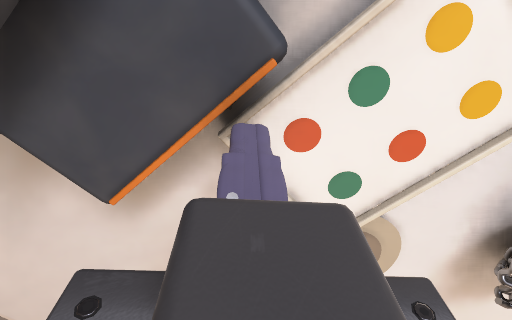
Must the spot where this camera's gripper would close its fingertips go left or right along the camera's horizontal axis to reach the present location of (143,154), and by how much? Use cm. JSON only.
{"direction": "left", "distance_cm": 6.0}

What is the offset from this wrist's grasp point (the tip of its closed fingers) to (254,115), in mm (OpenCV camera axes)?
(3, -17, 27)

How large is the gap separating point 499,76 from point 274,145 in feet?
0.517

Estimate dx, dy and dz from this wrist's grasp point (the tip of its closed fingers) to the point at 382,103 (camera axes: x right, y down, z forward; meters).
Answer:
(0.092, -0.025, 0.025)

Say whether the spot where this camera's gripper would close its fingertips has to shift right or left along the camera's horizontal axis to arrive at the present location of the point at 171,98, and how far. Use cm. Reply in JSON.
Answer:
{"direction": "left", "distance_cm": 3.9}

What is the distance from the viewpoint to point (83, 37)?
0.126 m

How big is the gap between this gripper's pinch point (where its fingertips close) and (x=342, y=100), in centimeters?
7.3

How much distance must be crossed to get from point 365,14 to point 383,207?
15.1cm

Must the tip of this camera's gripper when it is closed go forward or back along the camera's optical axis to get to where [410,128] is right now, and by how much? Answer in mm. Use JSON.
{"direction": "forward", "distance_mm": 36}

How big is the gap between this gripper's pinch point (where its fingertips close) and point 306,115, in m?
0.052

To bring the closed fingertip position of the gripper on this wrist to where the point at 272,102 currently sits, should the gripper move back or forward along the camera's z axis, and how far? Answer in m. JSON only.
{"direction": "forward", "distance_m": 0.023}

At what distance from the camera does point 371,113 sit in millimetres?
197

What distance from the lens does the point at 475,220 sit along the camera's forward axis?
0.264 m

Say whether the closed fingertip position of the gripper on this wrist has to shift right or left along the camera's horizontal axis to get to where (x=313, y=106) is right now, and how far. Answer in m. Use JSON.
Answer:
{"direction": "right", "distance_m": 0.044}

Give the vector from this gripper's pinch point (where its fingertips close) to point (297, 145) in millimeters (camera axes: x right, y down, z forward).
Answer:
(35, 3, 40)

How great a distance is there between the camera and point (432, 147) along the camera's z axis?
0.697ft

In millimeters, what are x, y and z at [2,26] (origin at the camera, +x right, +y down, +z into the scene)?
(-112, -59, 123)

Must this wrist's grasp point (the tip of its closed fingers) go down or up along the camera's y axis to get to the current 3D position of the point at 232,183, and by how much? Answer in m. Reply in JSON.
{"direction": "down", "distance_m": 0.024}

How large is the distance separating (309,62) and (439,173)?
0.465ft

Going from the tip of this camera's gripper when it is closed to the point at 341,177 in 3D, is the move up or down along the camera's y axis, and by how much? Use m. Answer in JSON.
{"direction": "down", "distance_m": 0.028}
